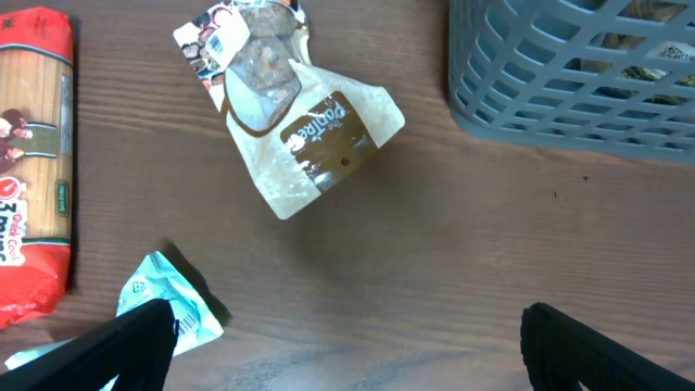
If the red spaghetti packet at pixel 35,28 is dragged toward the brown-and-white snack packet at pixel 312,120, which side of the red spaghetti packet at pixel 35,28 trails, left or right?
Left.
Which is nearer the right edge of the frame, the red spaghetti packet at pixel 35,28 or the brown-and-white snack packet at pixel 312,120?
The brown-and-white snack packet.
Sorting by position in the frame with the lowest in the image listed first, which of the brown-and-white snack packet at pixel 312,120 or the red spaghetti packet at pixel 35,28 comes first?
The brown-and-white snack packet.
